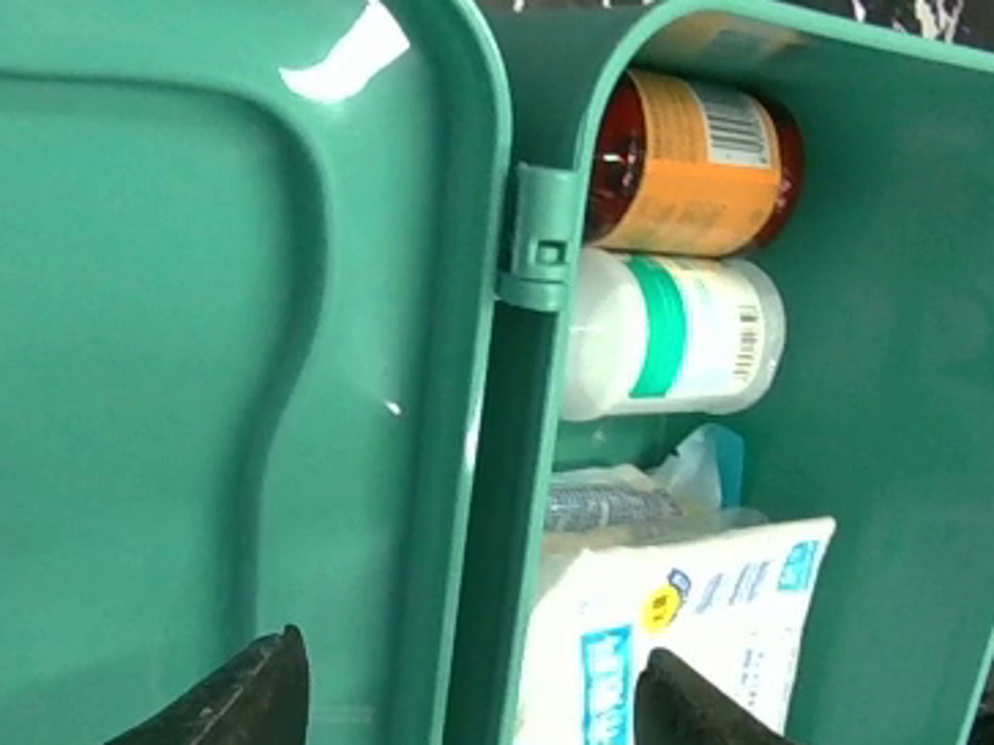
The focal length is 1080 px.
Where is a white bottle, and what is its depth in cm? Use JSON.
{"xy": [689, 334], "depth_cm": 27.9}
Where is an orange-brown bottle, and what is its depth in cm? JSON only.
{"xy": [700, 159], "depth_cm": 26.2}
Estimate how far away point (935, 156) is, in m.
0.26
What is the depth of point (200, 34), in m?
0.14
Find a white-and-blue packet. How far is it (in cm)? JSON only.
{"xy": [716, 618], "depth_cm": 27.8}
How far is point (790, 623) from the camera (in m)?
0.30
